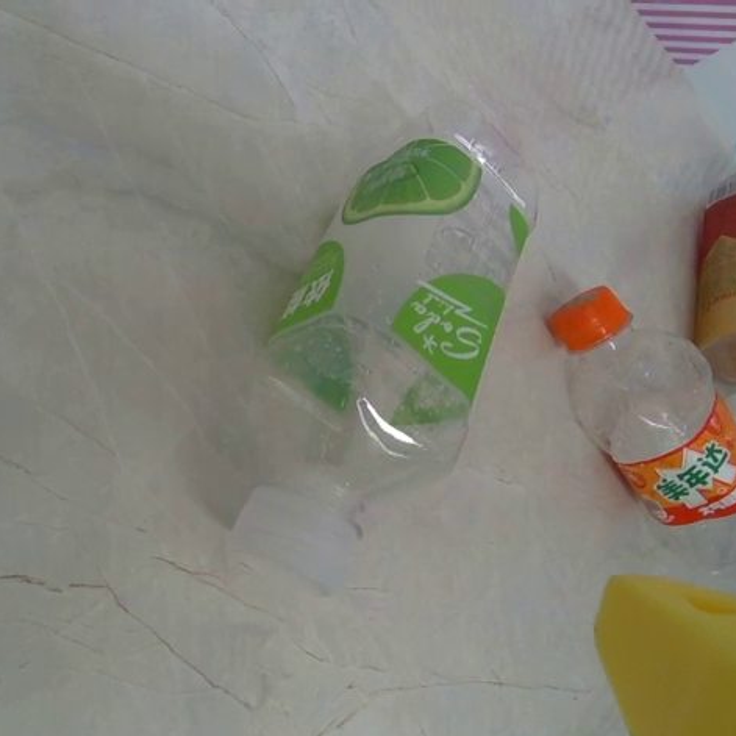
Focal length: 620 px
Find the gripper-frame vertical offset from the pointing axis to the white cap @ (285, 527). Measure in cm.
Down: 3.0 cm
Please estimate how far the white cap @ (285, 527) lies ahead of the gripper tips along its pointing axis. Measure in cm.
5.5 cm
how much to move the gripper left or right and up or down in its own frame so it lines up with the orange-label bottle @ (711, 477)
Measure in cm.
Right: 18.6 cm, down: 8.3 cm
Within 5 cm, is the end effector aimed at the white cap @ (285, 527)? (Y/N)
Y
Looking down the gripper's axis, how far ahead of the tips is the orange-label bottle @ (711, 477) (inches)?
5.9 in
